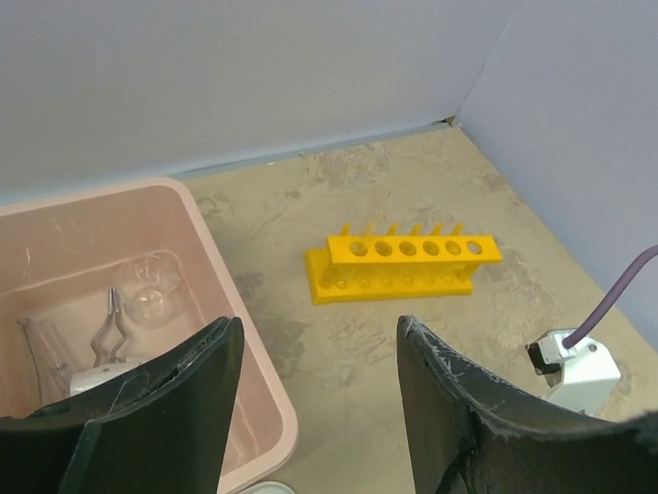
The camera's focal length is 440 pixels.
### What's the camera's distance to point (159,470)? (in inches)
3.1 inches

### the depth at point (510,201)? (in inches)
30.5 inches

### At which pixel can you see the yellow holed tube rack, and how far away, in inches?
(403,262), 20.4 inches

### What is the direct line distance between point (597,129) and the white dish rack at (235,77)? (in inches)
Not in this picture

